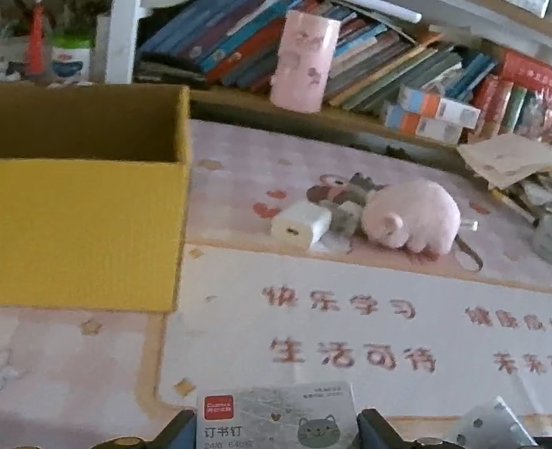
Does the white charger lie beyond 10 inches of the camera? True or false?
true
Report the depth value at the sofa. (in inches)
This photo doesn't show any sofa.
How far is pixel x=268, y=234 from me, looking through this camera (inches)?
18.7 inches
